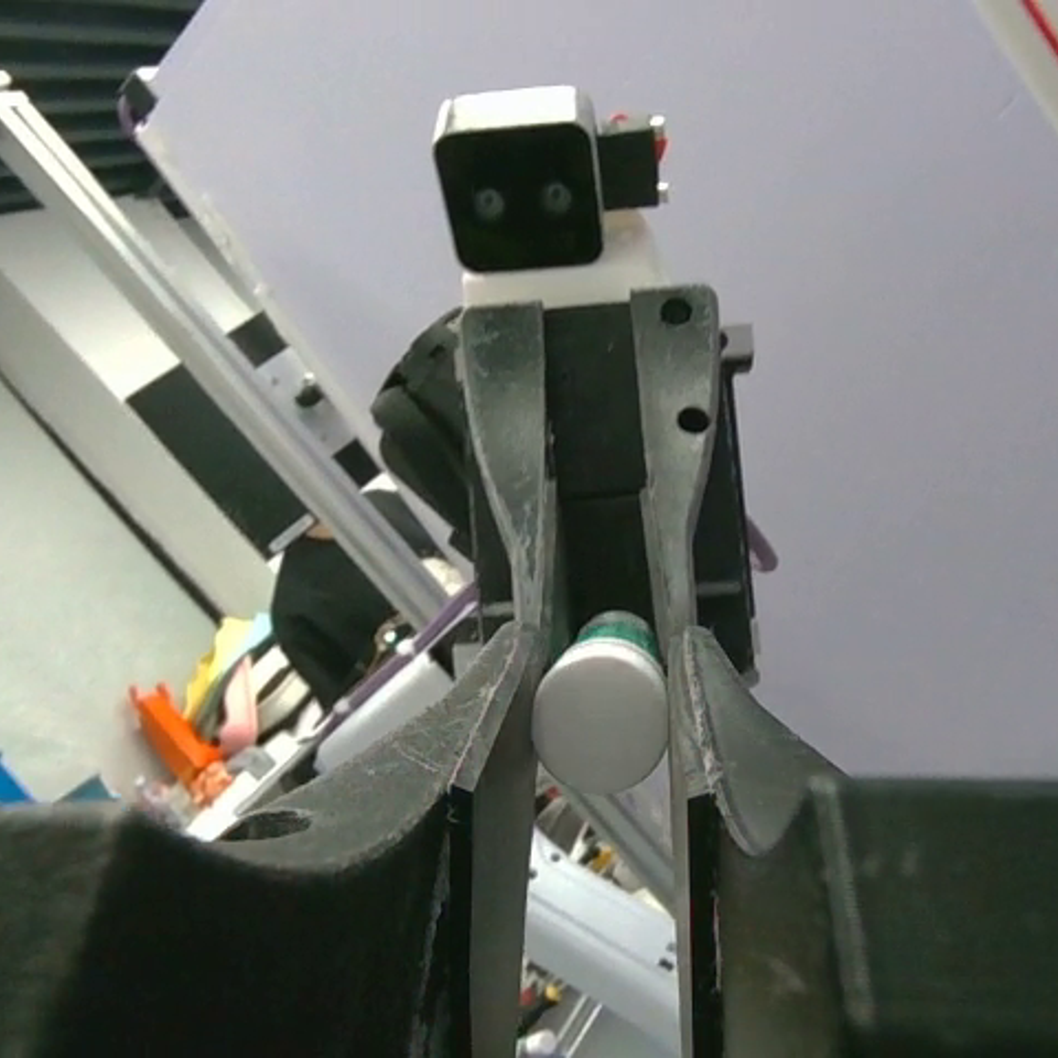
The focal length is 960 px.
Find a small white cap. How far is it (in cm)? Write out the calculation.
Position in the image: (602, 721)
Opposite edges: (599, 640), (599, 792)
Apparent span = 792 - 640 = 152 px
True span ~ 2.0 cm
Depth = focal length * true span / apparent span = 960 * 2.0 / 152 = 12.6 cm
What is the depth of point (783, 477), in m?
0.692
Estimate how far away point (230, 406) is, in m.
0.776
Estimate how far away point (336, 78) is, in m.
0.711
